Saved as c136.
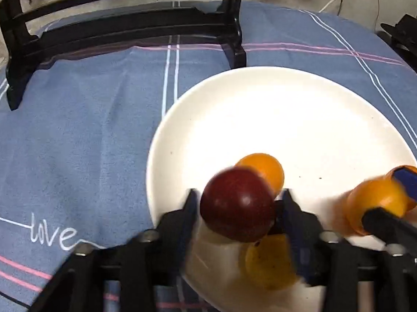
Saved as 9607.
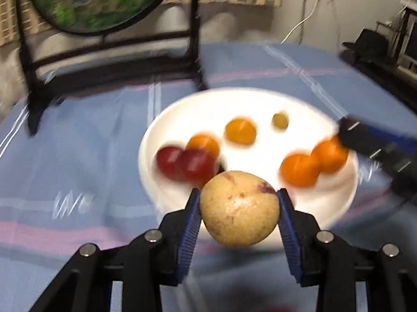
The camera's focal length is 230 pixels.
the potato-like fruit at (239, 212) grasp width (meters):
0.04
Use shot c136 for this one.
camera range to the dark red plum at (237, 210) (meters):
0.10
